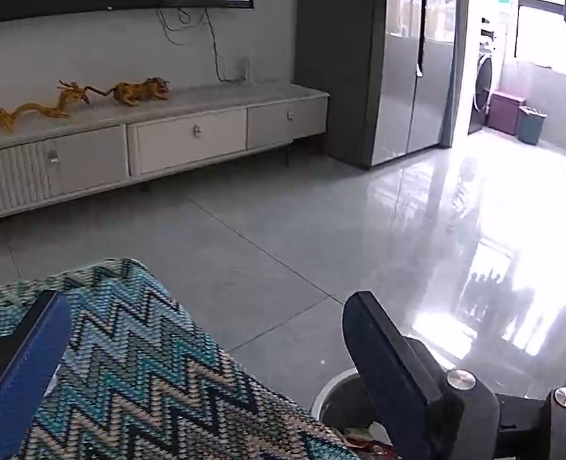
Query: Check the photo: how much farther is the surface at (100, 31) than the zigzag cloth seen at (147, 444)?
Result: 1.15 meters
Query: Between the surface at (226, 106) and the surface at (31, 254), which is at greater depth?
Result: the surface at (226, 106)
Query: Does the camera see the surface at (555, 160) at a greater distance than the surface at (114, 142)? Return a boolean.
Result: true
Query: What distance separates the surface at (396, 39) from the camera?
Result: 1.94 meters
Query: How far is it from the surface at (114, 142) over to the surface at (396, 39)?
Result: 1.50 meters
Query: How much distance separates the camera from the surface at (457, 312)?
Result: 1.24 meters
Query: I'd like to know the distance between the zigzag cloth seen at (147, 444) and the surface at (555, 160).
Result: 3.64 meters
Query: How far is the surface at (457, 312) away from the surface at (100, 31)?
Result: 1.74 meters
